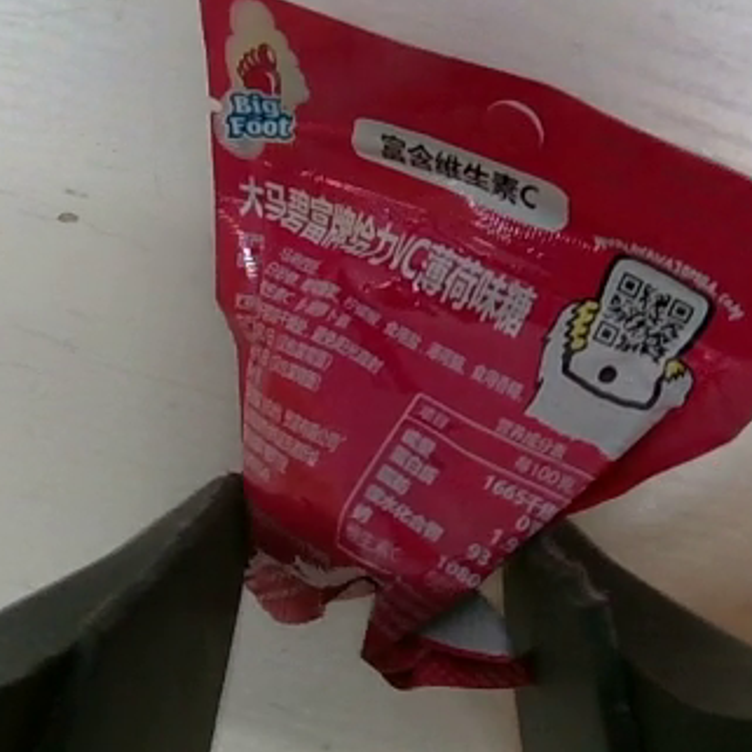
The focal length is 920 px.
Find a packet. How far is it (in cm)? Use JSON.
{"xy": [502, 305], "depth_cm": 11.3}
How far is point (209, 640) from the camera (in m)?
0.119
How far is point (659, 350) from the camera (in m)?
0.110
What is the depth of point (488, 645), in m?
0.131
